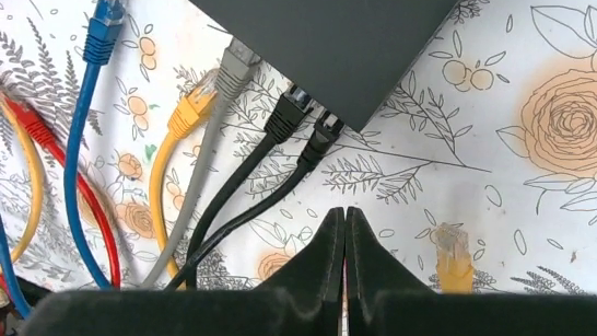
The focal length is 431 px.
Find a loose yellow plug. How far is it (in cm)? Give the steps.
Location: (451, 252)
Edges: (437, 260), (470, 256)
Size in the image = sqrt((470 - 437)^2 + (260 - 256)^2) = 33 px
Actual size: about 1.5 cm
Distance = focal length * actual size / size in the image = 431 * 1.5 / 33 = 19.6 cm
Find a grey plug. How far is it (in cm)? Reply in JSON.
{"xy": [233, 71], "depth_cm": 18.6}
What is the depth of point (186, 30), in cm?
19.9
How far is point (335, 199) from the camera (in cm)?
21.1
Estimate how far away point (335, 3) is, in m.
0.144
